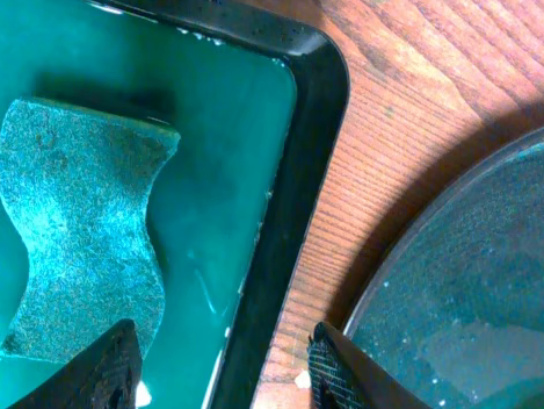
Is the dark tray at (276, 37) beyond where the jaws end up after a 16cm advance along their pointing direction?
1: No
2: Yes
1
what correction lines the end effector up with the dark tray at (276, 37)? horizontal and vertical
1: 2.5cm left; 6.6cm up
2: 2.5cm right; 6.6cm up
3: 2.5cm right; 6.6cm down
4: 2.5cm left; 6.6cm down
2
Along the approach direction, how far is the green sponge past the fingertips?
1: 4.9cm
2: 7.8cm
2
Up or down in my own frame, to aim at the green sponge?
1: down
2: up
2
Work out how far left or right the green sponge is from the claw.
1: 5.7cm right
2: 5.7cm left
2
